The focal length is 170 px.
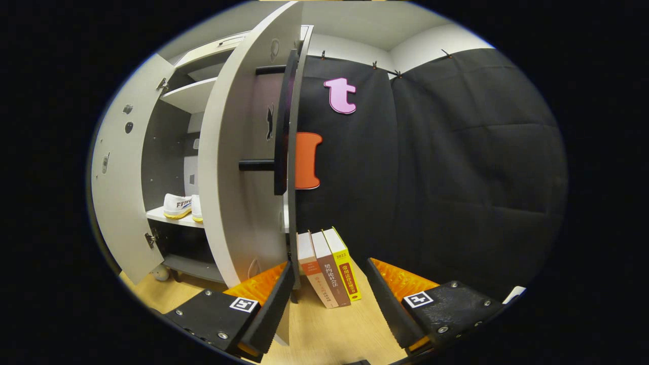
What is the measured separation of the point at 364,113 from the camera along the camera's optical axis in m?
0.804

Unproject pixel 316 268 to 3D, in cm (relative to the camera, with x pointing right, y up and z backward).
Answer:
(-2.1, -22.3, -34.4)

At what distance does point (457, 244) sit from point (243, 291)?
0.832 meters

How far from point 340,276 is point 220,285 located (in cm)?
46.6

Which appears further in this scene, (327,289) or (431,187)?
(431,187)

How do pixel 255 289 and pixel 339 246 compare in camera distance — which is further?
pixel 339 246

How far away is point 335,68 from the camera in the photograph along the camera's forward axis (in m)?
0.760

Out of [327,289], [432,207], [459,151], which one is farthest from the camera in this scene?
[432,207]

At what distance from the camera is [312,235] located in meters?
0.472

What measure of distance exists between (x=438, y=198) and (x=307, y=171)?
0.666 metres

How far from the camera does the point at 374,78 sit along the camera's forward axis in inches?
32.68

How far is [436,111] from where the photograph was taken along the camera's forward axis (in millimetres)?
622

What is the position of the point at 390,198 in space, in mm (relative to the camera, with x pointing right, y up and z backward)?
(366, -73, -852)

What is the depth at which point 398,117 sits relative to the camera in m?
0.867

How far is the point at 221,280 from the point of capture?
31.8 centimetres

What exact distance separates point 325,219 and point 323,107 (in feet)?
2.189

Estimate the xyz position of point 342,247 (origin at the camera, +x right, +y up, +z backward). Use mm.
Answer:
(43, -171, -378)

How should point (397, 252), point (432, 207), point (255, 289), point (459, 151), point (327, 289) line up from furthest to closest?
point (397, 252) > point (432, 207) > point (459, 151) > point (327, 289) > point (255, 289)

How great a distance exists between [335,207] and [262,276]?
703 mm

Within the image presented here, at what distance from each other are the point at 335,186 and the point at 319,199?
0.109 m

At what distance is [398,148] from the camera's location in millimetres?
870

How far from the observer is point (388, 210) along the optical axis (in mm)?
855

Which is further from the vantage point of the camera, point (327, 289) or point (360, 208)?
point (360, 208)
